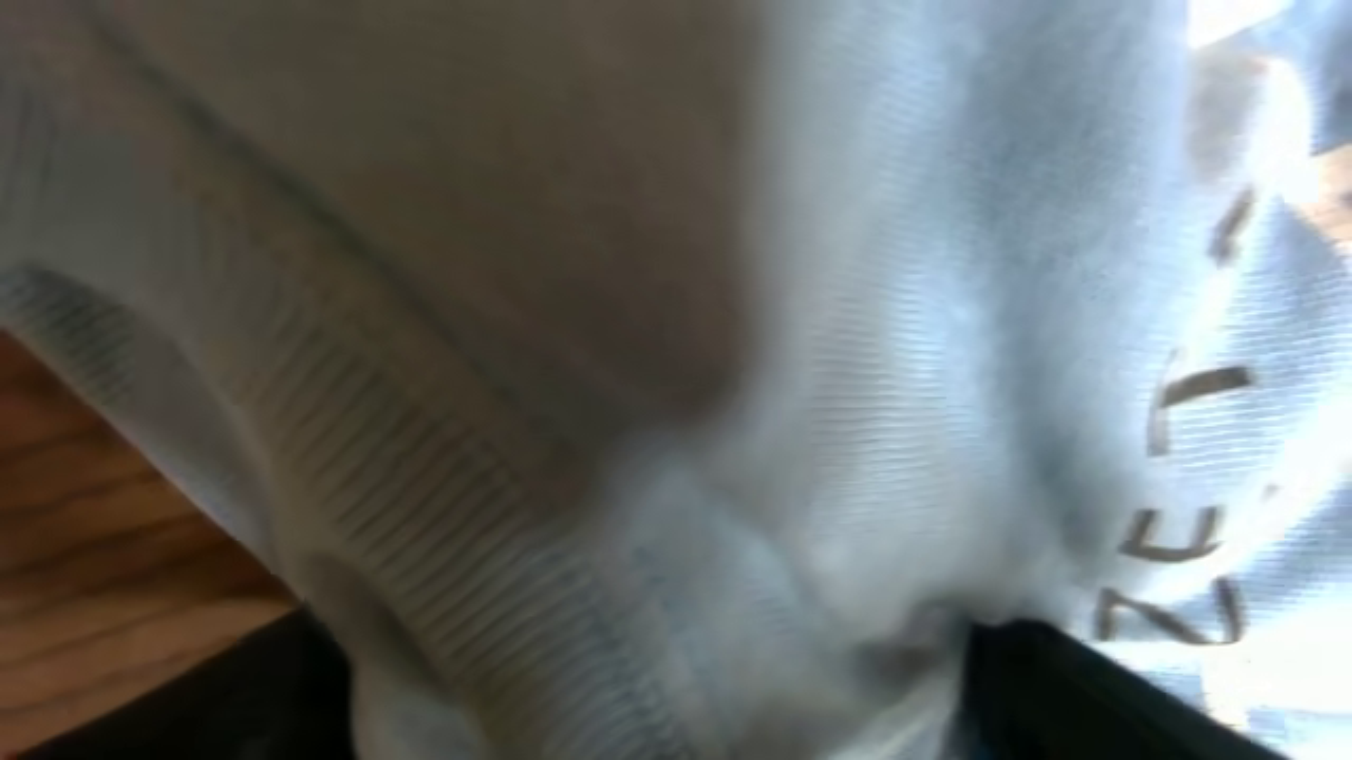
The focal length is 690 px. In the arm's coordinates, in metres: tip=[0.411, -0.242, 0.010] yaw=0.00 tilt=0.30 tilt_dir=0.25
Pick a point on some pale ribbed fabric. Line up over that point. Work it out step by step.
Pale ribbed fabric: at (710, 340)
Spot straight below the gripper: (671, 624)
Gap right in the picture: about 0.007 m
Gap up in the picture: about 0.039 m
Picture right, in the arm's axes = (cos(yaw), sin(yaw)) = (cos(0.00), sin(0.00)) = (1.000, 0.000)
Picture up, in the arm's axes = (-sin(yaw), cos(yaw)) = (0.000, 1.000)
Move = gap right * picture right + gap up * picture up = 0.007 * (1.000, 0.000) + 0.039 * (0.000, 1.000) = (0.007, 0.039) m
Target = tip + move = (0.411, -0.242) + (0.007, 0.039) = (0.418, -0.203) m
Length of the move = sqrt(0.007^2 + 0.039^2) = 0.040 m
Lined up to begin with (within 0.02 m)? 0.040 >= 0.02, so no
